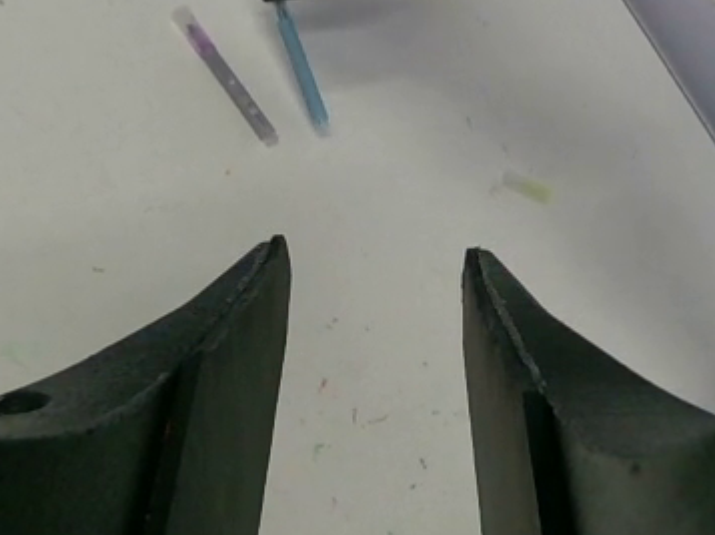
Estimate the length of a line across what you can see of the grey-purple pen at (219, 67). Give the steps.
True size ~ 12.3 cm
Opposite edges: (178, 11), (275, 143)
Size in the image = sqrt((275 - 178)**2 + (143 - 11)**2) = 164 px
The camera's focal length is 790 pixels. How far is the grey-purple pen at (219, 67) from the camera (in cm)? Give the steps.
Distance from the camera = focal length * true size / size in the image = 790 * 12.3 / 164 = 59.2 cm
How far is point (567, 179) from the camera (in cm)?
66.8
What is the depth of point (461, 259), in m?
0.575
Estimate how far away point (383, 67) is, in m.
0.633
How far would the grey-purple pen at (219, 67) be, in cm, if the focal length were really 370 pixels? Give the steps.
Distance from the camera = focal length * true size / size in the image = 370 * 12.3 / 164 = 27.8 cm
